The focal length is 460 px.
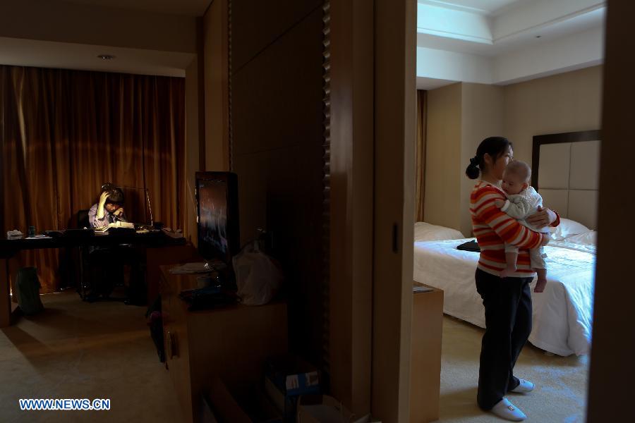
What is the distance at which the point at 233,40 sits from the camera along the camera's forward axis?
3.09 metres

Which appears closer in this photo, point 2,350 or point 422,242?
point 2,350

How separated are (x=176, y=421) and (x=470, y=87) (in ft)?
15.1

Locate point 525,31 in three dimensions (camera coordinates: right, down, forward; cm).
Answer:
(196, -170, 433)

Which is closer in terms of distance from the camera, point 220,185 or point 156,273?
point 220,185

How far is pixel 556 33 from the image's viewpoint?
435cm

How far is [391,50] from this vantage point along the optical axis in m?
1.54

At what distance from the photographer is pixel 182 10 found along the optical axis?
3.88 m

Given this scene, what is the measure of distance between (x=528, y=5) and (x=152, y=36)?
3.42m

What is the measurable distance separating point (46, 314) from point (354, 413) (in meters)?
3.49

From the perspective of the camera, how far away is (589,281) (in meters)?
3.16

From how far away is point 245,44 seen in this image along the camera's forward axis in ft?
9.30

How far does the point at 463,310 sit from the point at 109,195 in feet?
11.7

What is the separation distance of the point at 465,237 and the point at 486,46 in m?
2.13

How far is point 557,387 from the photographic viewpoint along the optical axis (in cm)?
263

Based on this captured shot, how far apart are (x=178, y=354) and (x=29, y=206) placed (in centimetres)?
347

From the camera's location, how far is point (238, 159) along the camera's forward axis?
3037 mm

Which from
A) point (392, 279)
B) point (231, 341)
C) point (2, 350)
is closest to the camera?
point (392, 279)

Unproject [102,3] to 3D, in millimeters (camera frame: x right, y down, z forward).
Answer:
(-1720, -1664, 3670)

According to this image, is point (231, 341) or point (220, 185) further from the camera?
point (220, 185)

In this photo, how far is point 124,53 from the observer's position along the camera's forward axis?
13.1 feet

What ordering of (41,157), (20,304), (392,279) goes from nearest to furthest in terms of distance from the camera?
(392,279), (20,304), (41,157)

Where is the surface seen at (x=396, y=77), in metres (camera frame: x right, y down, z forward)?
(0.26, -0.44, 1.52)
